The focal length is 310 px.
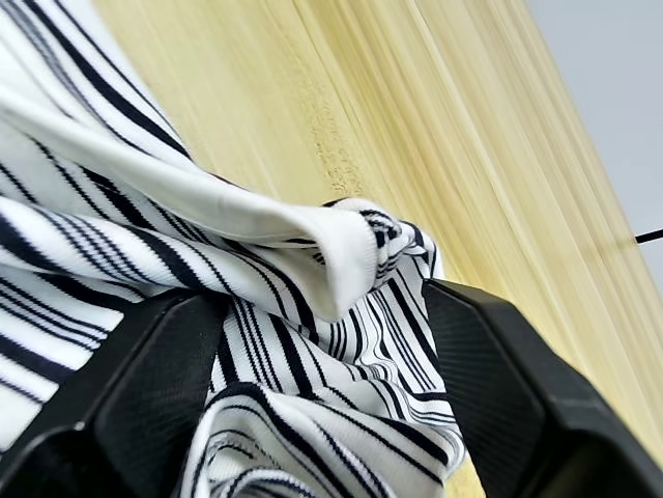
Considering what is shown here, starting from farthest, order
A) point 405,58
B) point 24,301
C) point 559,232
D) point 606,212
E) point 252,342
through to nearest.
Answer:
point 606,212, point 559,232, point 405,58, point 252,342, point 24,301

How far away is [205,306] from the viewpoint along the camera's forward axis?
3.19 inches

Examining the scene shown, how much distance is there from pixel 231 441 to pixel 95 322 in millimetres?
41

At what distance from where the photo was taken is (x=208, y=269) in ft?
0.257

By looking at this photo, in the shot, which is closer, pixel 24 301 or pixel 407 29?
pixel 24 301

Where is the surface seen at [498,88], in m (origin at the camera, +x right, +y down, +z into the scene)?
(0.158, -0.169, 0.295)

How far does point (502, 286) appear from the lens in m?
0.198

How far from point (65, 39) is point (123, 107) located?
0.84 inches

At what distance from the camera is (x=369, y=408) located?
9.6 centimetres

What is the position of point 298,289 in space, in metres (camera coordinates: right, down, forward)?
(-0.009, 0.006, 0.093)

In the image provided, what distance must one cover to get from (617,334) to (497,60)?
30.1cm

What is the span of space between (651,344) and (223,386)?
529 mm

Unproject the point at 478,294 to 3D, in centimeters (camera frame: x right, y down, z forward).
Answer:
(3.6, 0.6, 7.7)

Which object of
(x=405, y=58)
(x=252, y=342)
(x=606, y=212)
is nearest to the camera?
(x=252, y=342)

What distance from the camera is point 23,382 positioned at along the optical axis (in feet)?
0.199

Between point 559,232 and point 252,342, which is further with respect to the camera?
point 559,232

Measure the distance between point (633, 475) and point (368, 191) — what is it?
0.125 m

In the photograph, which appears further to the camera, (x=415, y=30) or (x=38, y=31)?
(x=415, y=30)

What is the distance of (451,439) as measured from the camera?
0.101 m

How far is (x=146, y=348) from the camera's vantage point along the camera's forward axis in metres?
0.061

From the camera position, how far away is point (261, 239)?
0.283ft

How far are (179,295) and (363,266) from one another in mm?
52

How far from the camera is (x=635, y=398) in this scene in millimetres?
296
